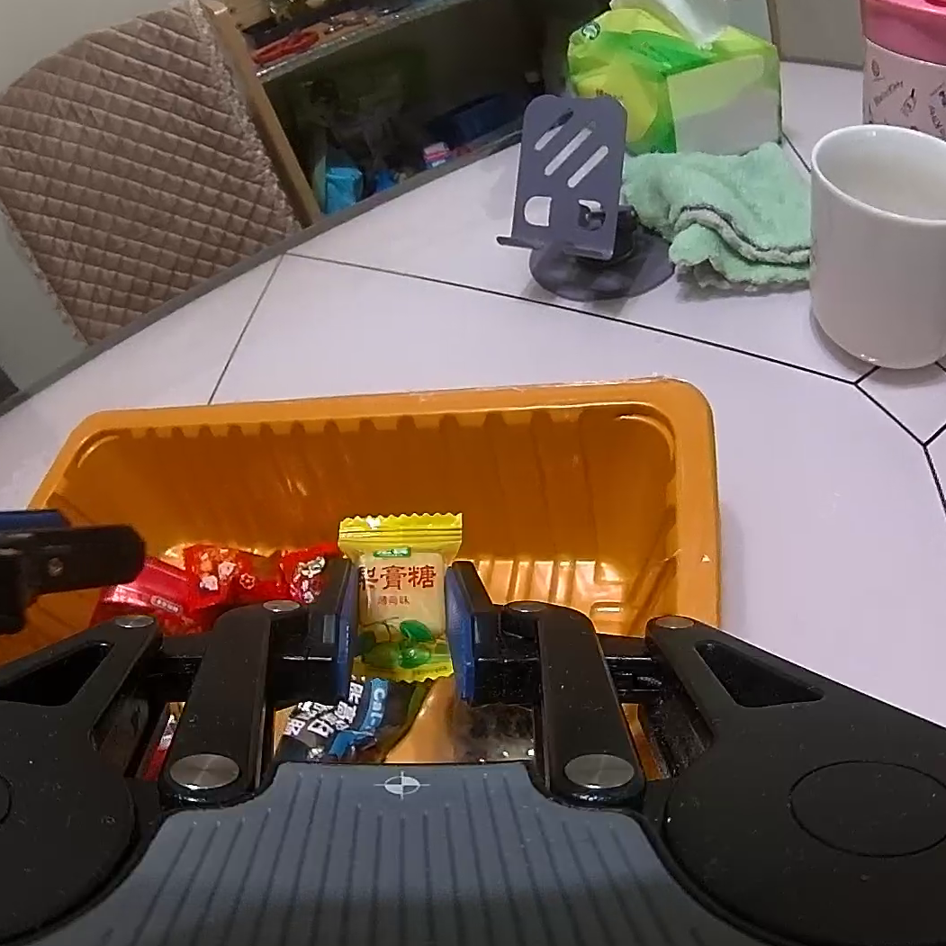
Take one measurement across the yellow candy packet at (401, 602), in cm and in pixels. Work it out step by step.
Real span ≈ 3.6 cm
Endpoints: (399, 515), (403, 681)
Span in pixels = sqrt((403 - 399)^2 + (681 - 515)^2) = 166 px
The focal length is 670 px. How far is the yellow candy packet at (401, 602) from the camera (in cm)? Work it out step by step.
Depth = focal length * real span / span in pixels = 670 * 3.6 / 166 = 14.5 cm
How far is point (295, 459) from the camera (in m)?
0.258
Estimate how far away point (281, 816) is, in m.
0.051
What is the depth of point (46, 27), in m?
0.921
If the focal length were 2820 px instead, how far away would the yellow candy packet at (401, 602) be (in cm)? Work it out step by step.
Depth = focal length * real span / span in pixels = 2820 * 3.6 / 166 = 61.2 cm
